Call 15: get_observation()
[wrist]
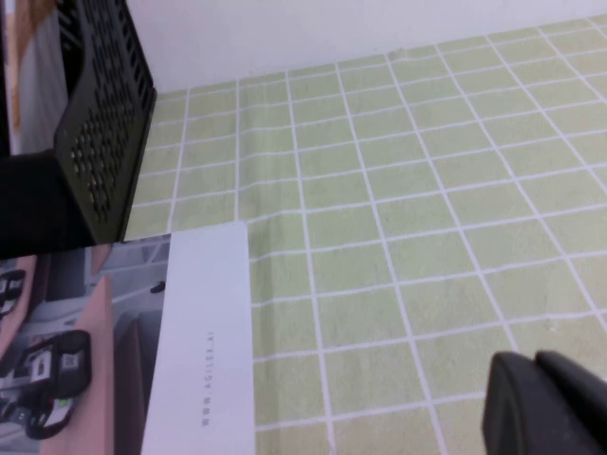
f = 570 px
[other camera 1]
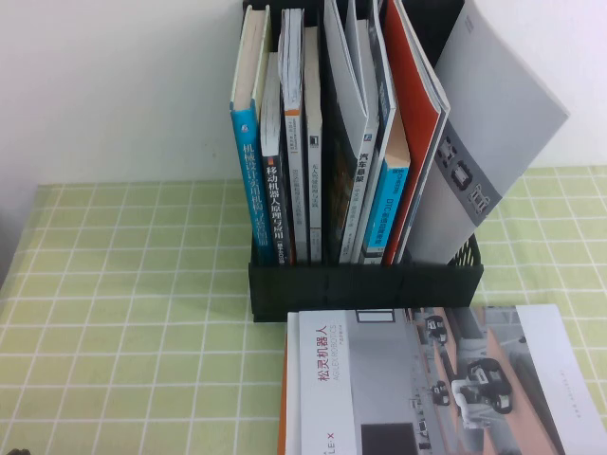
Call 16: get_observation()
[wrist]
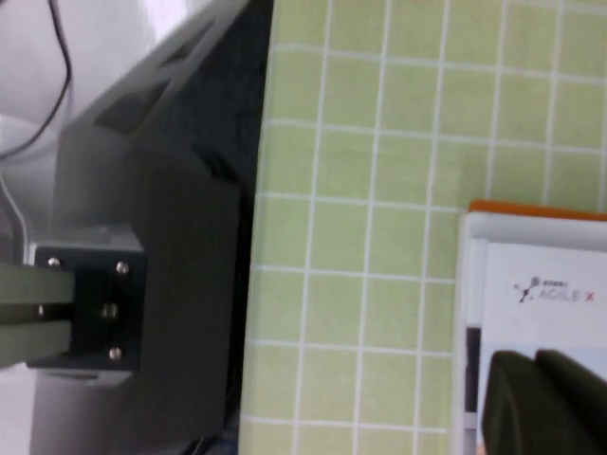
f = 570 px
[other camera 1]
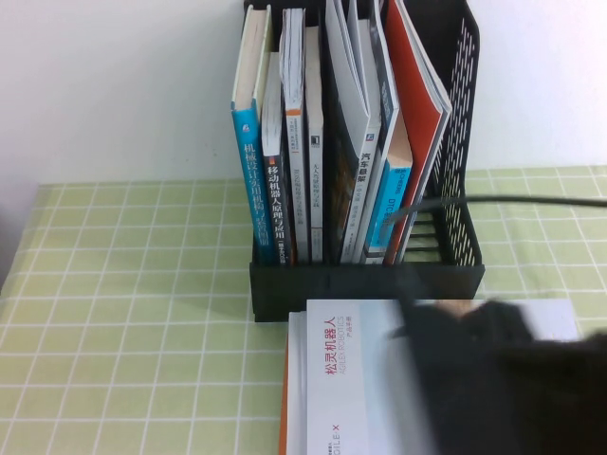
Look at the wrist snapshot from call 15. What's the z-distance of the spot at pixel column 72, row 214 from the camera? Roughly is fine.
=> around 32 centimeters
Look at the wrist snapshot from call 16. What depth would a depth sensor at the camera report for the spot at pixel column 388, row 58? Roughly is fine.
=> around 41 centimeters
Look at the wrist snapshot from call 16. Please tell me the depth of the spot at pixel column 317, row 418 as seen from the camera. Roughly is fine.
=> around 39 centimeters
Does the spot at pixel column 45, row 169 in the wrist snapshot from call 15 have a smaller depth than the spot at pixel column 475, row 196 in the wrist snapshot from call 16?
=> yes
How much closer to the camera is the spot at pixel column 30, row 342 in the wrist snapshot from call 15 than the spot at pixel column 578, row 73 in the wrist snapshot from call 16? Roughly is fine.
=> 11 centimeters
